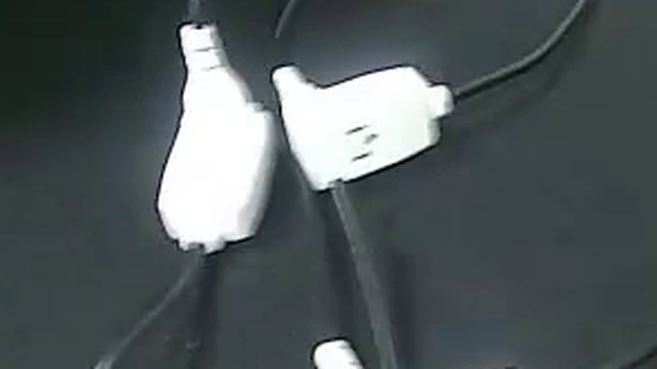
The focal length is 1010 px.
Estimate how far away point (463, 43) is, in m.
0.388
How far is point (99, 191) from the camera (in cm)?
34.7
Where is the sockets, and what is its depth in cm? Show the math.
Location: (358, 126)
Endpoints: (287, 128), (439, 128)
Size in pixels = 439 - 287 = 152 px
Actual size ~ 5.2 cm
Distance = focal length * actual size / size in pixels = 1010 * 5.2 / 152 = 34.6 cm
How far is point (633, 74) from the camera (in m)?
0.376
